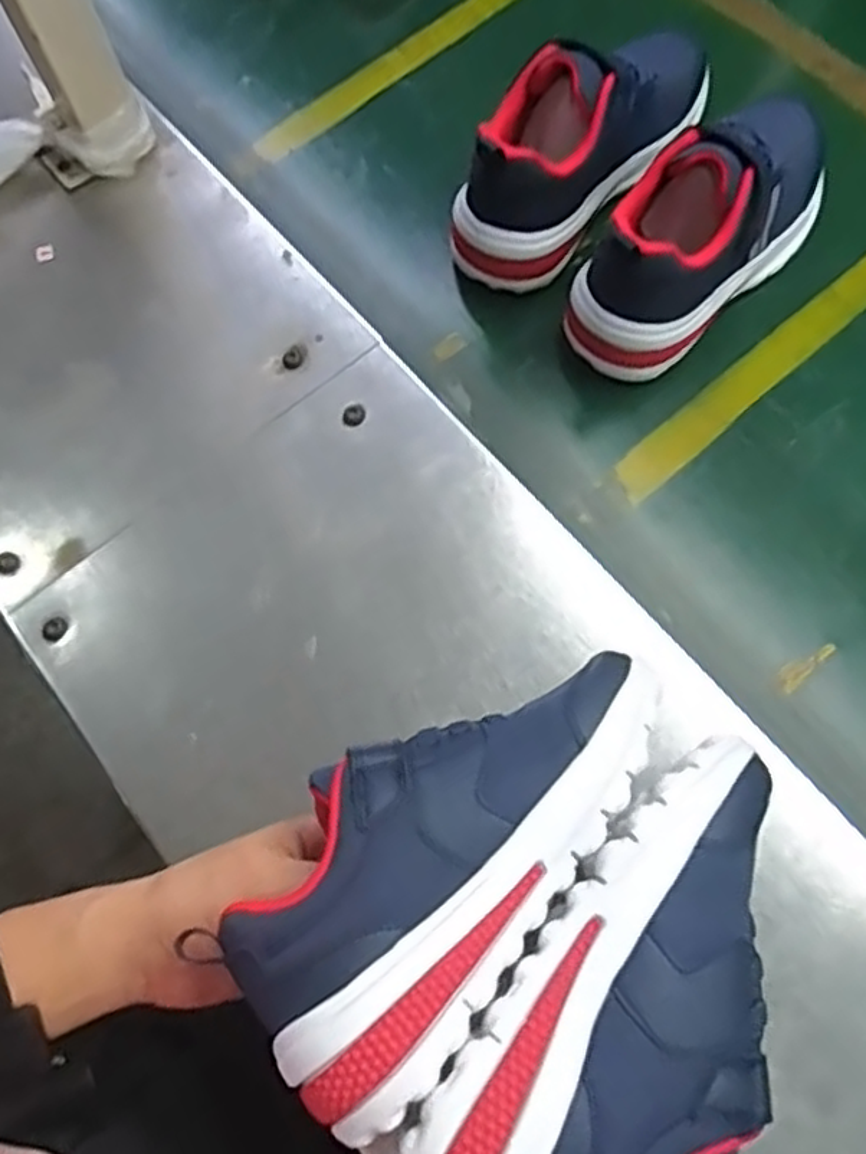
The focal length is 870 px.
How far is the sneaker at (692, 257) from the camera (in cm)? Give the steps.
Edges: (575, 352), (813, 114)
Actual span across the line of sight ≈ 20.0 cm
Apparent span = √((813 − 575)² + (352 − 114)²) = 337 px
Depth = focal length × actual span / apparent span = 870 × 20.0 / 337 = 51.6 cm
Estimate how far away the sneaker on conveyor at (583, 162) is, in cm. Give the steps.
Edges: (675, 31), (457, 267)
Actual span across the line of sight ≈ 20.0 cm
Apparent span = √((675 − 457)² + (267 − 31)²) = 321 px
Depth = focal length × actual span / apparent span = 870 × 20.0 / 321 = 54.2 cm
